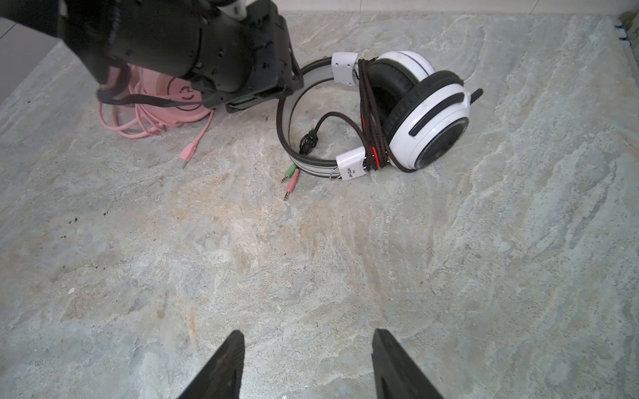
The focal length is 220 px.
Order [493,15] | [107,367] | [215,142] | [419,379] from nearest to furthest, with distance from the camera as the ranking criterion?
1. [419,379]
2. [107,367]
3. [215,142]
4. [493,15]

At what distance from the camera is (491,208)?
0.884ft

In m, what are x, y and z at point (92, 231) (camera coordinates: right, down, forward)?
(-0.311, 0.022, 0.324)

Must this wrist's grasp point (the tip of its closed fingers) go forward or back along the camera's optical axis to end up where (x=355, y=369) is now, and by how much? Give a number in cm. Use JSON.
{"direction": "forward", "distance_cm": 13.1}

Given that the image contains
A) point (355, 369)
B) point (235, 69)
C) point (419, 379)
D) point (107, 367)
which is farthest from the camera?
point (107, 367)

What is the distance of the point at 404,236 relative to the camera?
0.881 ft

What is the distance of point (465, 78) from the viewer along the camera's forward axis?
0.348m

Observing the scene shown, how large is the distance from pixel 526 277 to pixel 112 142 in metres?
0.616

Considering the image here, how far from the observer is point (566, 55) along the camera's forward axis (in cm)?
34.2

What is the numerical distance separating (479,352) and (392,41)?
0.454 m

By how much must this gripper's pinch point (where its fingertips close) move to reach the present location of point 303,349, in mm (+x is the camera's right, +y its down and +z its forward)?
(-4, 83, 143)

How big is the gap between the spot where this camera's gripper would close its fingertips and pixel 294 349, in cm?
16.7

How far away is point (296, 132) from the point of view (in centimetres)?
34.9

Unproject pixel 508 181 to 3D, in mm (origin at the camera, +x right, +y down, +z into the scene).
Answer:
(250, -39, 279)

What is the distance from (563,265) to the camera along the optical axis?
0.238 m

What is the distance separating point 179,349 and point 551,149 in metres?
0.508

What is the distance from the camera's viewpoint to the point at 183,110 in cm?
34.9

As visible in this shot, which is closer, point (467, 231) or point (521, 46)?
point (467, 231)

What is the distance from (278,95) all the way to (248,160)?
13.9cm

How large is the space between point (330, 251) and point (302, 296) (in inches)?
2.28

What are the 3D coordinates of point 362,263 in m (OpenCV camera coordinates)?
(0.064, 0.055, 0.263)

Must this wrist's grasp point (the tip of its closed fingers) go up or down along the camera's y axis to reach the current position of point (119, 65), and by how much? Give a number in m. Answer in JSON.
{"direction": "up", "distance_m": 0.142}

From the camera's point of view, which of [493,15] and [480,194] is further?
[493,15]

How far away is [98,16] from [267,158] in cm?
21.9

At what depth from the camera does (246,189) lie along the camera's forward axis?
0.320 metres

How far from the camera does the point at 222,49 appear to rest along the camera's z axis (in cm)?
17.7

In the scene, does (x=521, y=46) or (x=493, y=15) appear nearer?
(x=521, y=46)
